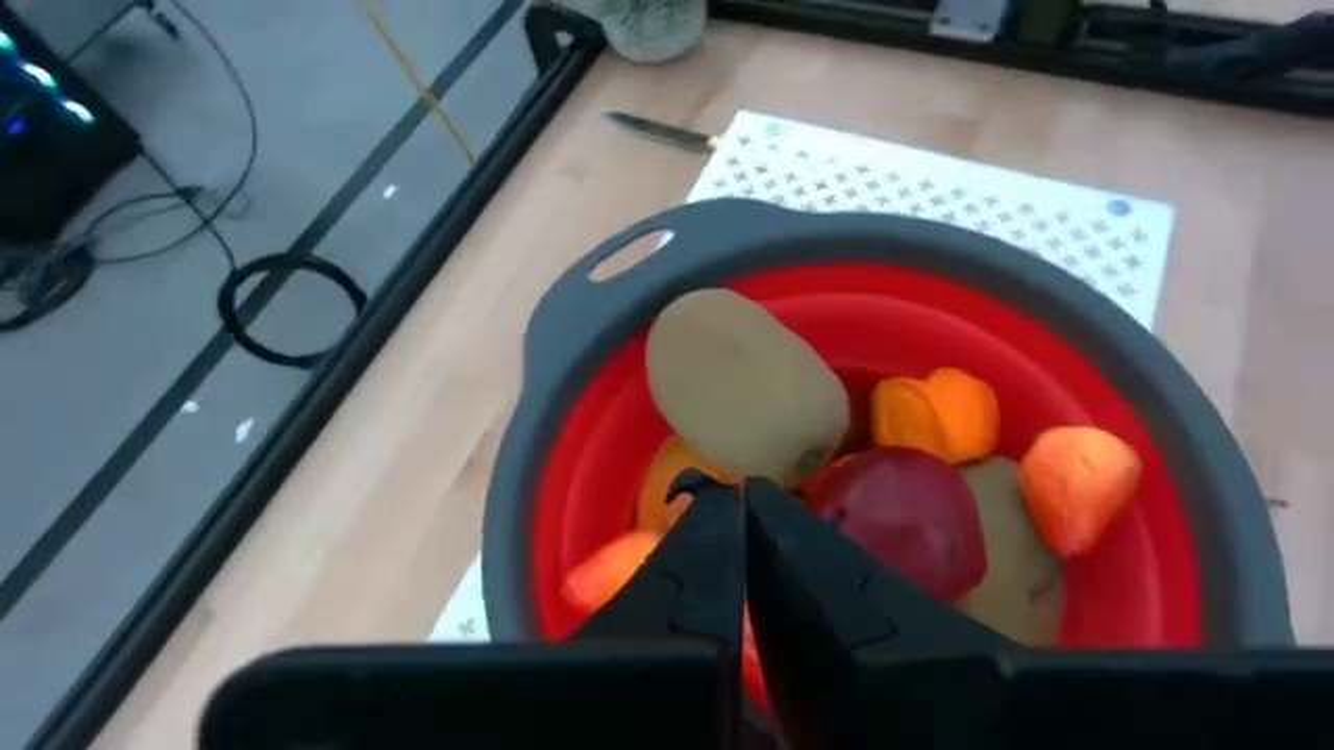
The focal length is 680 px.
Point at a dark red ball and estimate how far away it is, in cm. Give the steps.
Pixel: (907, 523)
Edges: (847, 461), (987, 566)
Size in the image = √((987 − 847)² + (566 − 461)²) = 175 px
Physical size ≈ 4.3 cm
Depth = focal length × physical size / size in the image = 680 × 4.3 / 175 = 16.7 cm
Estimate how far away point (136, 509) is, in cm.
151.3
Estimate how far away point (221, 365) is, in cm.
168.3
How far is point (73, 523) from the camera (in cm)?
151.5
